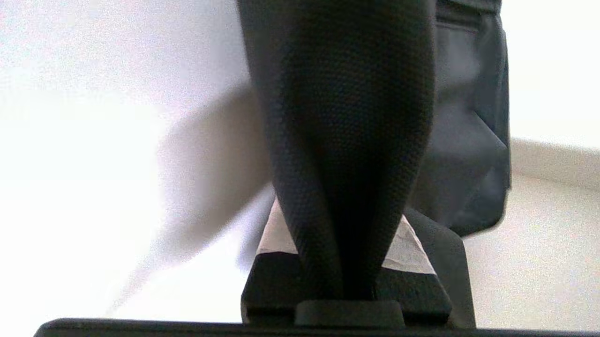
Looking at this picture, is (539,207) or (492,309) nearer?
(492,309)

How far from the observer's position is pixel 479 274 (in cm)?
29.6

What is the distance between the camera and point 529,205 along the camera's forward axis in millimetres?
365

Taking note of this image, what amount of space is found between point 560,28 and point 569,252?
230 mm

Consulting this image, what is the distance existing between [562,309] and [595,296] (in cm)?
3.5

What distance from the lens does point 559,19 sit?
298 mm

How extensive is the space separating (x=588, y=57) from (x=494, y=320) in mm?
288

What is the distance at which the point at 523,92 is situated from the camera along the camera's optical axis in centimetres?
35.9

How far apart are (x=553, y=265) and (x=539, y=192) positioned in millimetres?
126

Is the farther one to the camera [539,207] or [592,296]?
[539,207]

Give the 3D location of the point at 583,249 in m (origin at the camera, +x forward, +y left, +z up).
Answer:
(0.306, -0.294, -0.082)

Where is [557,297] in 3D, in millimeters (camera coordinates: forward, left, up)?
(268, -234, -116)

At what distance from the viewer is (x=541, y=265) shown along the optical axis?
0.297 metres

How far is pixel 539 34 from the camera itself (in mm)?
313

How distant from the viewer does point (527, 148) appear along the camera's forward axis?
1.317 ft

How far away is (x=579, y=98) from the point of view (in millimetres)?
339

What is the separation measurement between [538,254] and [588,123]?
0.177m

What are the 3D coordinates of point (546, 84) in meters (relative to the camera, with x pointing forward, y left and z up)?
(0.343, -0.287, 0.099)

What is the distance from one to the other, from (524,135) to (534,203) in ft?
0.299

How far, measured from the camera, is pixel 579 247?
1.014 ft
